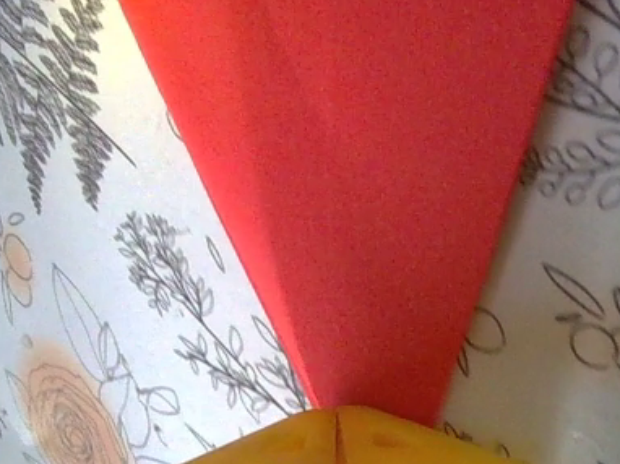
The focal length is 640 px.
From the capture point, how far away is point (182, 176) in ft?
0.328

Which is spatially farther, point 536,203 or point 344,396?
point 344,396

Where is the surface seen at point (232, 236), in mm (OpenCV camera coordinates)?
(-11, 1, 94)

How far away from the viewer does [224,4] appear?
0.262 feet

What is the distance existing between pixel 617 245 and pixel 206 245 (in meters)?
0.061

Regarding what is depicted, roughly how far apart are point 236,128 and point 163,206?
0.084ft

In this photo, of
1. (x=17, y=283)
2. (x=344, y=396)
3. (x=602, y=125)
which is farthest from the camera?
(x=17, y=283)

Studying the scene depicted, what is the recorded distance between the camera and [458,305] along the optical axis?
2.97 inches

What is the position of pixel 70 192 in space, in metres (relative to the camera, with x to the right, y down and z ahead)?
(-0.045, -0.008, 0.120)

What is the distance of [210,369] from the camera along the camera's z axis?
111 mm

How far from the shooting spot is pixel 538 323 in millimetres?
71

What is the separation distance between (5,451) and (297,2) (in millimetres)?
157

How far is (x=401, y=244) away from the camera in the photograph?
76 millimetres

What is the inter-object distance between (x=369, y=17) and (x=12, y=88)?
0.272ft

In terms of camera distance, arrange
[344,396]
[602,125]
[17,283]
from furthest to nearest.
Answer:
[17,283] > [344,396] > [602,125]

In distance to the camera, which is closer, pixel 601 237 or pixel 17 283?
pixel 601 237

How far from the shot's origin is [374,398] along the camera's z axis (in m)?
0.088

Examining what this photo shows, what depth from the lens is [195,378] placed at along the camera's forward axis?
4.49 inches

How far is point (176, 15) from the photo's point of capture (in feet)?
0.281

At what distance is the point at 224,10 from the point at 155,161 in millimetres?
31

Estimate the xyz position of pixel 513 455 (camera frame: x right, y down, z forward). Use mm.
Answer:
(25, 28, 79)

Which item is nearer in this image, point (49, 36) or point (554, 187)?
point (554, 187)

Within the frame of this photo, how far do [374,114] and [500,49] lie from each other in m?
0.017
